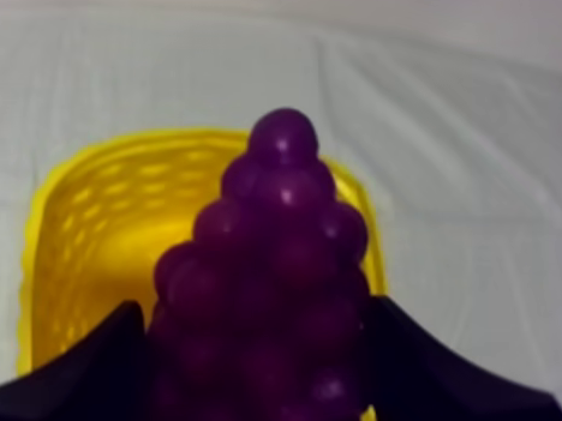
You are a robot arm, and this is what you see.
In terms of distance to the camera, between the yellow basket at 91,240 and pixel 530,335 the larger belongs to pixel 530,335.
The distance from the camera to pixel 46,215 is 204 millimetres.
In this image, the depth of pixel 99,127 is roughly 339 millimetres.
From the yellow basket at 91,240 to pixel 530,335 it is 371 millimetres.
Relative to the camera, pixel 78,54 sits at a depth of 358 millimetres.
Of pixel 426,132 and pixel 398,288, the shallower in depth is pixel 398,288.
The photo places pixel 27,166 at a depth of 313 millimetres.
